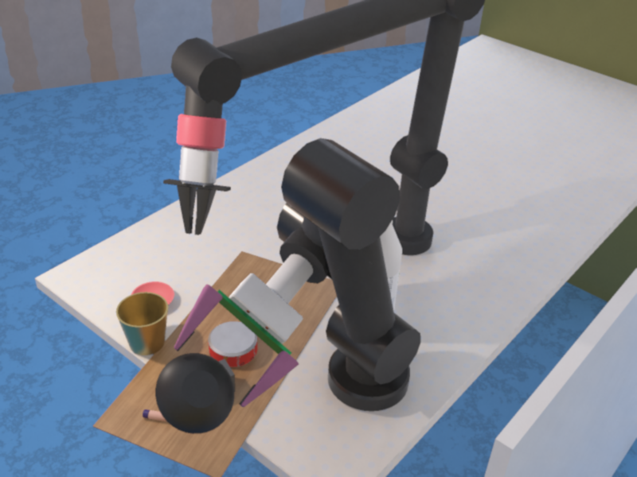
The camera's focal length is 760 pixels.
please estimate depth for pixel x=331, y=353
1.34 meters

Of the two, the can at x=232, y=343 and the bowl at x=194, y=393, which one is farther back?
the can

How far is the can at x=232, y=343 to pixel x=539, y=199?
0.84 meters

Which is closest to the camera between pixel x=349, y=352 and pixel x=89, y=259?
pixel x=349, y=352

What depth would a depth sensor at the camera report for the cup at x=142, y=315?
1.35 meters

